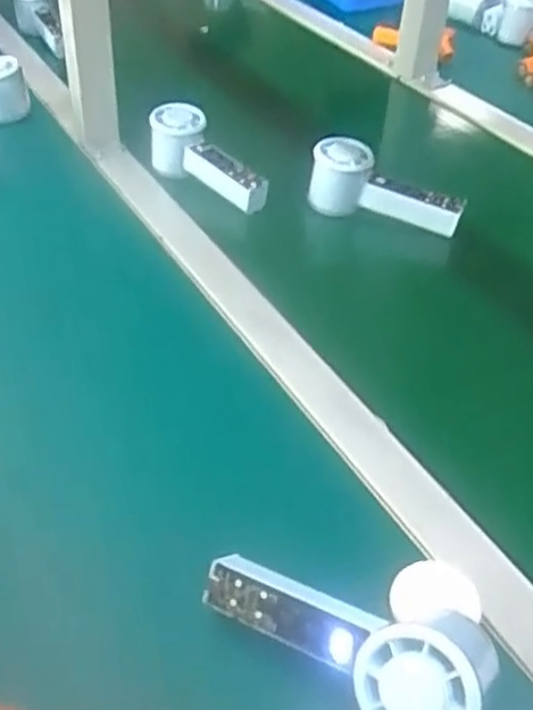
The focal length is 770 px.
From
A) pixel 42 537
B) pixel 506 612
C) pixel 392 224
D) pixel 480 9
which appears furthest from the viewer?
pixel 480 9

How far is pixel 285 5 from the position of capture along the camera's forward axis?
4.088 ft

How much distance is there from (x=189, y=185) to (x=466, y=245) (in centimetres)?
29.5

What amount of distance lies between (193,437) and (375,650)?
0.531 m

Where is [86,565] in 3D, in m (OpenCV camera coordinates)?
(-0.233, 0.270, 0.982)

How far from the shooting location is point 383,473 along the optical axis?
527 mm

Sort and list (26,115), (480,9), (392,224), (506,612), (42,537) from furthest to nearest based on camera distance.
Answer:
(480,9) > (42,537) > (26,115) > (392,224) > (506,612)

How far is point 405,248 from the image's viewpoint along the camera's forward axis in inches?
31.47

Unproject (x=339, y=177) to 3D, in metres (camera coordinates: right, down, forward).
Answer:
(0.069, -0.172, 0.750)

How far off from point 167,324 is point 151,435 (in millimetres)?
150

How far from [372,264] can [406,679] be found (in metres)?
0.520

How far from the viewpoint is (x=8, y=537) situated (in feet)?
3.295

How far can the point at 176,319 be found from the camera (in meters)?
0.829

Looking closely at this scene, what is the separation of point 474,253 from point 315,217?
162mm

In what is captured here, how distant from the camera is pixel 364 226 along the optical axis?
0.784 m

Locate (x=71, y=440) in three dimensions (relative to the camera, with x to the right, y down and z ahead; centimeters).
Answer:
(-25.2, 10.8, 97.4)

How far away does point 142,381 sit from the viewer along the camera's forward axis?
0.902 m

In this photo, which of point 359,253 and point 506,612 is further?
point 359,253

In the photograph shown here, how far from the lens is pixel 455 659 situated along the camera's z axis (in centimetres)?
35.4

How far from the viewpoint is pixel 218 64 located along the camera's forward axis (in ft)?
5.272

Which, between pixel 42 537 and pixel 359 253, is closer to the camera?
pixel 359 253

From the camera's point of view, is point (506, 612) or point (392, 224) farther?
point (392, 224)

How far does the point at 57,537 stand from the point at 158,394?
0.260 metres
